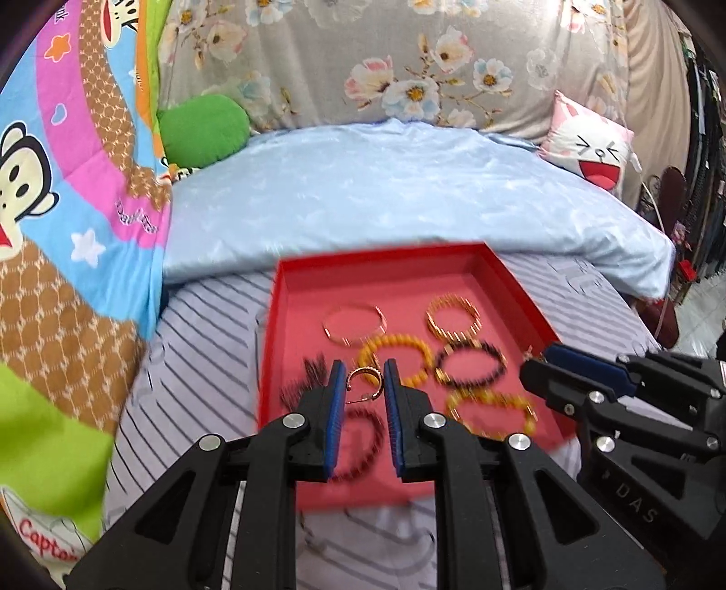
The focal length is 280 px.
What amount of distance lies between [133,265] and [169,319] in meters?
0.119

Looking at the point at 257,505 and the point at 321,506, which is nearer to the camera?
the point at 257,505

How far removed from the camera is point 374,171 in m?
0.540

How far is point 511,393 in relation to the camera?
211mm

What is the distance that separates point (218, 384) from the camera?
0.228 m

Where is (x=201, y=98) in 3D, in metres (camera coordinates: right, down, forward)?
(-0.558, -0.676, 0.661)

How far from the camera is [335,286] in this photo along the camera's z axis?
0.318 metres

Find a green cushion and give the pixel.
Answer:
(204, 130)

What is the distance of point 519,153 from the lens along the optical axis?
2.615 feet

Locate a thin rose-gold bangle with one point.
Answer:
(355, 322)

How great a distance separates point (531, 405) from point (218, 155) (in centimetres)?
95.5

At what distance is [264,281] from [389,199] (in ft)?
0.771

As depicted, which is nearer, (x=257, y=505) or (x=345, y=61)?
(x=257, y=505)

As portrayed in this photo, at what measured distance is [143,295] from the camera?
0.286m

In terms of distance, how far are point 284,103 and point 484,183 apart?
2.509 feet

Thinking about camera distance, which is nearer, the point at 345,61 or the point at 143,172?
the point at 143,172

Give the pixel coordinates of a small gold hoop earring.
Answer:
(364, 379)

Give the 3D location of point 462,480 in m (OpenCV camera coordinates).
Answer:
(0.024, 0.045, 0.053)

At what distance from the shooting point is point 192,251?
1.093 ft

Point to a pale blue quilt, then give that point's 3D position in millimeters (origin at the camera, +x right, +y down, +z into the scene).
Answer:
(409,191), at (80, -180, 458)

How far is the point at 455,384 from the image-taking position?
22.0 cm
